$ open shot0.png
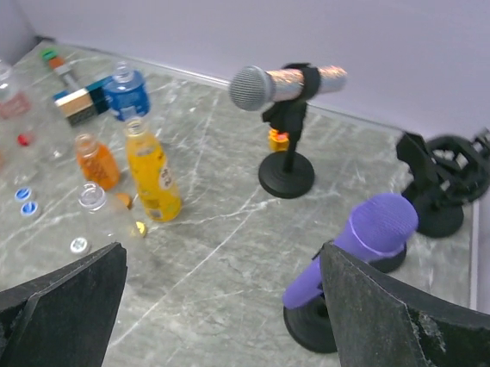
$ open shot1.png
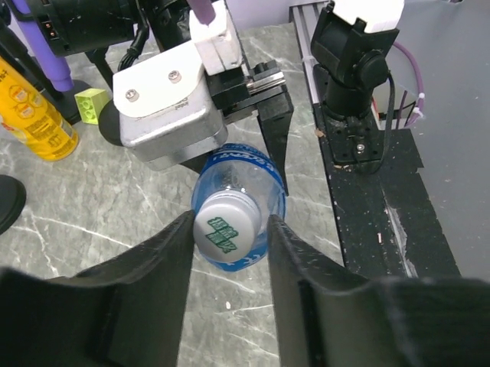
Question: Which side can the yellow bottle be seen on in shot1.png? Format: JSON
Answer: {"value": "left"}

